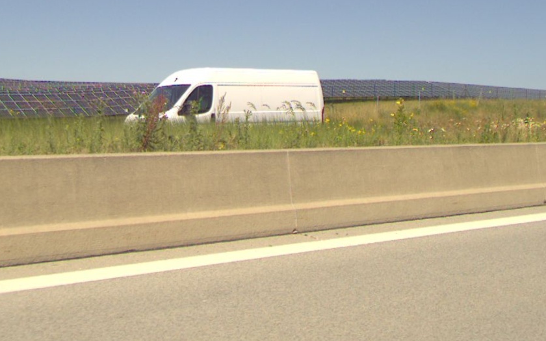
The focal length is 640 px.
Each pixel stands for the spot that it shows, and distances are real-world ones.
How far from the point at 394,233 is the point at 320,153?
1.22 m

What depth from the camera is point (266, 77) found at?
17.5 meters

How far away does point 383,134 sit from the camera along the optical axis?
10.2m

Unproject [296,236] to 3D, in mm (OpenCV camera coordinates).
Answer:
(211, 650, 6986)

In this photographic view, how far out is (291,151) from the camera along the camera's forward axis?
24.9 feet

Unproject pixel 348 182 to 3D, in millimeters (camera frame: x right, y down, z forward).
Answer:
(886, 129, 8161)

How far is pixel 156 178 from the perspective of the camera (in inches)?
252

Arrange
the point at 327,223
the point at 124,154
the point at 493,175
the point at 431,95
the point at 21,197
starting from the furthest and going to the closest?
the point at 431,95 > the point at 493,175 > the point at 327,223 > the point at 124,154 > the point at 21,197

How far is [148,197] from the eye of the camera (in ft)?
20.8

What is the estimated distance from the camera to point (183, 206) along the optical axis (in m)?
6.59

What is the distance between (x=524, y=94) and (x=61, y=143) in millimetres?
58445

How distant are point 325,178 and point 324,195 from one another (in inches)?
8.7

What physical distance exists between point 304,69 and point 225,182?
39.2 ft

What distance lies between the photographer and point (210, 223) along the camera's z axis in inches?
267

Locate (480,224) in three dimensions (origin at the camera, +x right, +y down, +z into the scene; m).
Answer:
(2.38, 0.58, 8.20)

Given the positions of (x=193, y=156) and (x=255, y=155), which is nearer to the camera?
(x=193, y=156)

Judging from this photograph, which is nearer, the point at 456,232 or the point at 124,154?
the point at 124,154

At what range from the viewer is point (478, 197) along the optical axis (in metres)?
9.76

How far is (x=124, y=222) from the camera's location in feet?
20.2

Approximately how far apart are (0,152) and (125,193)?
1.28 meters

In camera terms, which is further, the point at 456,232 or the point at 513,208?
the point at 513,208

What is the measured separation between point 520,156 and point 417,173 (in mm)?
2434

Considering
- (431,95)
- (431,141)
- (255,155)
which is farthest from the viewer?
(431,95)
